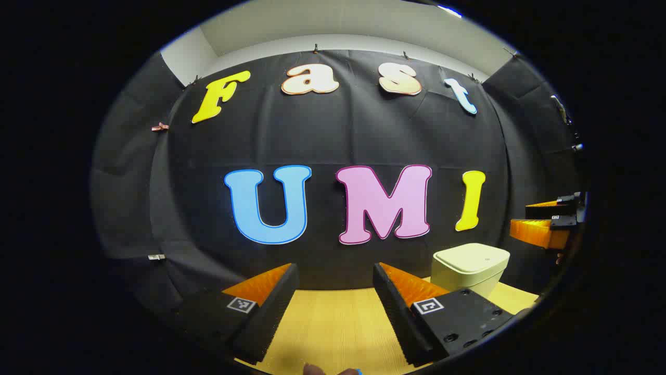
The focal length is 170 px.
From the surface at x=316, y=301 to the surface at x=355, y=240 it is 14 inches.
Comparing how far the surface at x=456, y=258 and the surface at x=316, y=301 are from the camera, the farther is the surface at x=316, y=301.
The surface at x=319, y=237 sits 22 inches from the camera.
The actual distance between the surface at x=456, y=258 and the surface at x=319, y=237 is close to 18 inches.
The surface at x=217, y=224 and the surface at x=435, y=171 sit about 35 inches from each other.
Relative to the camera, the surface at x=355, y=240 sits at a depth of 22 inches.
